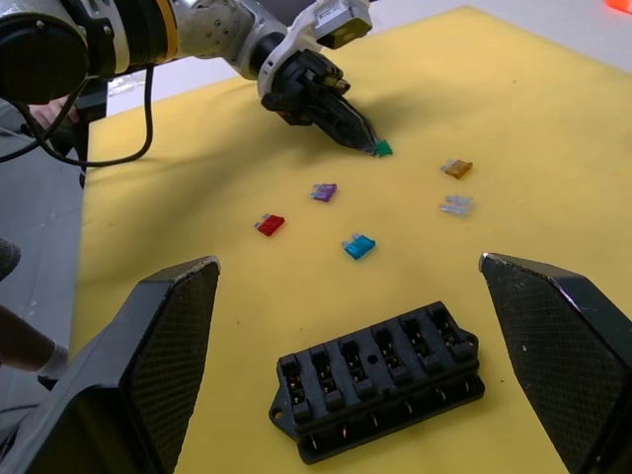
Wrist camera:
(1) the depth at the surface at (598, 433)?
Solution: approximately 0.062m
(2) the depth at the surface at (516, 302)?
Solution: approximately 0.087m
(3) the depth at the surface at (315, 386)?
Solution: approximately 0.189m
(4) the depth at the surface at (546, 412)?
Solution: approximately 0.077m
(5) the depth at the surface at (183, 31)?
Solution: approximately 0.322m
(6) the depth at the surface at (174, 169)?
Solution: approximately 0.378m
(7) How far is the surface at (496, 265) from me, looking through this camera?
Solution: approximately 0.096m
